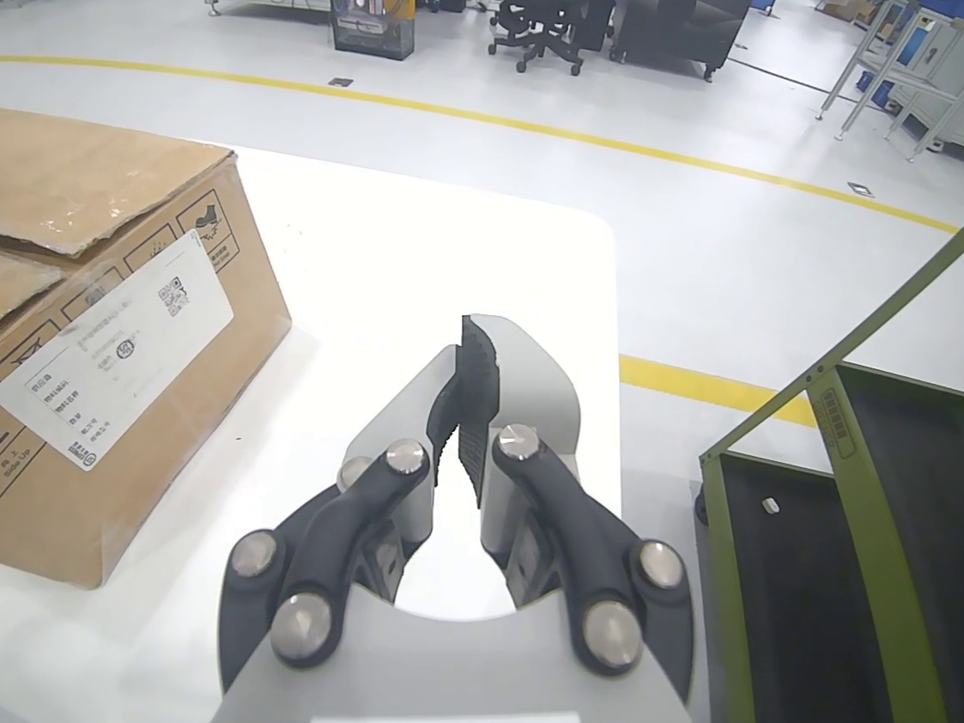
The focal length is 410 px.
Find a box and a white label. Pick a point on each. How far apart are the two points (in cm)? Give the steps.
Box: pixel (109, 301), depth ~ 20.6 cm
White label: pixel (82, 390), depth ~ 20.3 cm
Difference across the image ~ 4.7 cm
Depth difference = 20.6 - 20.3 = 0.3 cm
Straight-line distance = sqrt(difference across the image**2 + depth difference**2) = sqrt(4.7**2 + 0.3**2) = 4.7 cm
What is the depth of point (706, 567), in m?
0.87
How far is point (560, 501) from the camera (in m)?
0.08
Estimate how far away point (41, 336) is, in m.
0.18
